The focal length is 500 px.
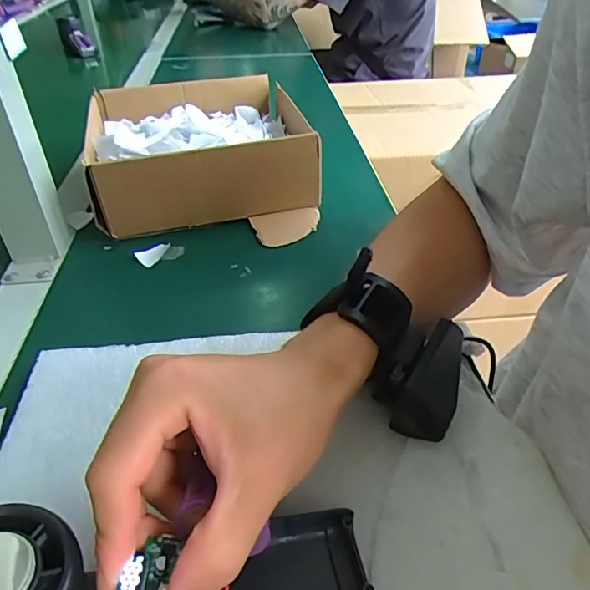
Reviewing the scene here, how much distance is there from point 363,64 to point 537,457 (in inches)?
49.71

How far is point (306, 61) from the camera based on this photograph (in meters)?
1.024

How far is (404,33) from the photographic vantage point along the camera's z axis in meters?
1.269

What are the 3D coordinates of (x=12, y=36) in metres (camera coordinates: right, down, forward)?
(-0.213, -0.195, 0.379)

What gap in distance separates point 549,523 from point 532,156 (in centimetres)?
18.0

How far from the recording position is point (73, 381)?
30.2cm

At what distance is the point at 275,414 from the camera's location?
196 millimetres

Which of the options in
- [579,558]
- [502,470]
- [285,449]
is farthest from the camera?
[502,470]

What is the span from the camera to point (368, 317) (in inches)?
10.08

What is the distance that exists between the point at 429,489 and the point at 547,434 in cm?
6.6

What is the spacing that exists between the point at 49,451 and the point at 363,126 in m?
0.787

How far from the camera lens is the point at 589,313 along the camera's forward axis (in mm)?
216

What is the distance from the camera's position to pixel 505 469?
0.252m

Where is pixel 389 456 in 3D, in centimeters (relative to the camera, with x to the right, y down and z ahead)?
(4.9, 8.3, 25.9)

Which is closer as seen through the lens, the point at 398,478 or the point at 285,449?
the point at 285,449

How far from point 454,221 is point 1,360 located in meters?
0.315

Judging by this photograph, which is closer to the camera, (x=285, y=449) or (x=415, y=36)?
(x=285, y=449)

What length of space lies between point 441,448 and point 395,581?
72 millimetres

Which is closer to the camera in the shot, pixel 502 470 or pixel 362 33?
pixel 502 470

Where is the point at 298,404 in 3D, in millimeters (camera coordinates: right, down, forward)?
(2, 44, 202)

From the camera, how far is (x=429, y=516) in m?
0.234

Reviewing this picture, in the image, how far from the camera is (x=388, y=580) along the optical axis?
0.212 m

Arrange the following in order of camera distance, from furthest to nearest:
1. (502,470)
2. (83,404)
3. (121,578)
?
1. (83,404)
2. (502,470)
3. (121,578)
